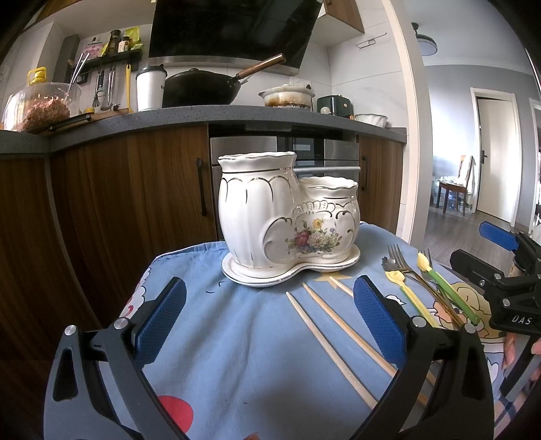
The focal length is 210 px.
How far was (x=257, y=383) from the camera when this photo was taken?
0.119 meters

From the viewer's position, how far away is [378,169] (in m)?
0.858

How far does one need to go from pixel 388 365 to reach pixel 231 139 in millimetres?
573

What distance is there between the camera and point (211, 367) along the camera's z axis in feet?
0.431

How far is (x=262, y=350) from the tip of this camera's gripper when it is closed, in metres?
0.077

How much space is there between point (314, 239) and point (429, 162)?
1.247 metres

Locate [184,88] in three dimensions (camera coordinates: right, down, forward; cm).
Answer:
(-28.7, -46.0, 57.2)

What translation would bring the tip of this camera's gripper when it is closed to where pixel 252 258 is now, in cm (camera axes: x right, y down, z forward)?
(-1.6, 0.5, 9.0)

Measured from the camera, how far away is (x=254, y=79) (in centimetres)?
103.2

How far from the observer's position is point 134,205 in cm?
45.3

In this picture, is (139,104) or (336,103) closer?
(139,104)

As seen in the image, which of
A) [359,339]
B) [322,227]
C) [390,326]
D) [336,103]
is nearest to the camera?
[390,326]

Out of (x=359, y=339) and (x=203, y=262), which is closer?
(x=359, y=339)

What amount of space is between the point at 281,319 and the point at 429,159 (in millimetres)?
1323

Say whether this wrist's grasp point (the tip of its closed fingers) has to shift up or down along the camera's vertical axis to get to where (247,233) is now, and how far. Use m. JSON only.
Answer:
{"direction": "up", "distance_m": 0.023}

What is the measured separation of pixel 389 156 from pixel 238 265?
99.2cm

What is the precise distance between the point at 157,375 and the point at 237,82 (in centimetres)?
82.1

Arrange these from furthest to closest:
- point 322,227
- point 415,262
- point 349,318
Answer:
point 415,262 > point 322,227 > point 349,318

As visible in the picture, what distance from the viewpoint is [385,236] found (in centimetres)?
35.0

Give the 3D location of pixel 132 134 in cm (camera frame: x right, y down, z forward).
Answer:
(-33.2, -21.5, 40.0)

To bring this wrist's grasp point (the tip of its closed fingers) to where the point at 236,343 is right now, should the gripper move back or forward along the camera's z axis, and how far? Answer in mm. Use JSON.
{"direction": "forward", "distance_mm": 27}

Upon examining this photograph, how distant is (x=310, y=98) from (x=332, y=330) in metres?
0.986

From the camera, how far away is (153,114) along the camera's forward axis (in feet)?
1.289

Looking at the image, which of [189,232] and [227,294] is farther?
[189,232]

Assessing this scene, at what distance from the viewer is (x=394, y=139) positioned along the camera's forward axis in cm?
84.9

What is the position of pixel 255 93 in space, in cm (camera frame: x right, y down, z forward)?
(-7.4, -75.8, 106.1)

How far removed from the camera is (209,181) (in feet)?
1.745
